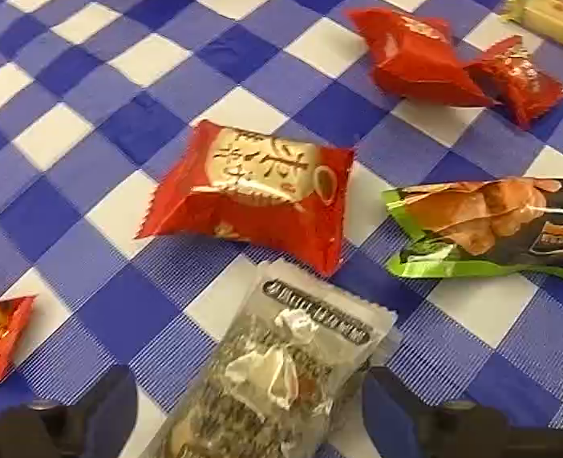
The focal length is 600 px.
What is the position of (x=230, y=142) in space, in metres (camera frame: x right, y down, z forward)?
(-0.016, -0.027, 0.188)

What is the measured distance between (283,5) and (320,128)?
76 millimetres

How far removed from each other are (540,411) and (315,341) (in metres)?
0.073

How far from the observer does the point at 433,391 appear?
0.171 meters

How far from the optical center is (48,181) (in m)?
0.224

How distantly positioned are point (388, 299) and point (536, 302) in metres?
0.049

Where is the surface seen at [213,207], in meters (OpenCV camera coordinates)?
(-0.021, -0.007, 0.182)

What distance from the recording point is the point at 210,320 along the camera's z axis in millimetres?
190

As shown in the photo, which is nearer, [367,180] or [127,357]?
[127,357]

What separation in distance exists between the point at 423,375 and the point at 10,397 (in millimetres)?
135

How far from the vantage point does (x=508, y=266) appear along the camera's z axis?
0.181 meters

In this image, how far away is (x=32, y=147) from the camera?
0.235 metres

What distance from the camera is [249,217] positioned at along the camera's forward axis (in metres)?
0.183

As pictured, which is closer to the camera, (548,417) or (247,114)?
(548,417)

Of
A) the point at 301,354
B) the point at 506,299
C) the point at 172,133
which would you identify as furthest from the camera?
the point at 172,133

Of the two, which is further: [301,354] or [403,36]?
[403,36]

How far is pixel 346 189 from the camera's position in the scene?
194 millimetres

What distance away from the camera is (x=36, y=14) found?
286 mm

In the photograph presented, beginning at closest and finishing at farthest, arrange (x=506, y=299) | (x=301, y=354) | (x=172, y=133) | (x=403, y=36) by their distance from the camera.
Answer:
(x=301, y=354) → (x=506, y=299) → (x=403, y=36) → (x=172, y=133)

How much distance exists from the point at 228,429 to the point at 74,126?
14.8 cm

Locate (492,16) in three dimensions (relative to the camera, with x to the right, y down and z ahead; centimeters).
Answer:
(9.7, -9.7, 25.0)

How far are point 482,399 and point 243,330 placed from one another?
7.5 cm

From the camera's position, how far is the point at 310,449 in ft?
0.495
